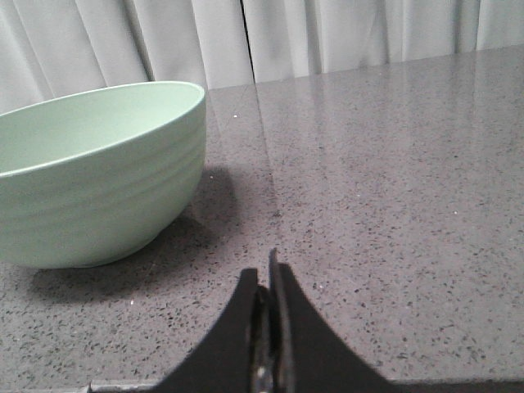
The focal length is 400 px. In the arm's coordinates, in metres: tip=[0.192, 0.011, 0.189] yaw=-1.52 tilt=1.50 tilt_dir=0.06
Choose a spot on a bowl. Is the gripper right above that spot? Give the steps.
Bowl: at (90, 176)
Going straight down, the gripper lands: below the picture
Gap right in the picture ~ -0.091 m
Gap up in the picture ~ 0.102 m
Picture right, in the arm's axes = (cos(yaw), sin(yaw)) = (cos(-1.52), sin(-1.52)) = (0.051, -0.999)
Picture up, in the arm's axes = (-sin(yaw), cos(yaw)) = (0.999, 0.051)
Move = gap right * picture right + gap up * picture up = -0.091 * (0.051, -0.999) + 0.102 * (0.999, 0.051) = (0.097, 0.096) m
New position = tip + move = (0.192, 0.011) + (0.097, 0.096) = (0.289, 0.107) m
Distance to move = sqrt(0.097**2 + 0.096**2) = 0.136 m
Lined up (within 0.02 m)? 0.136 >= 0.02, so no
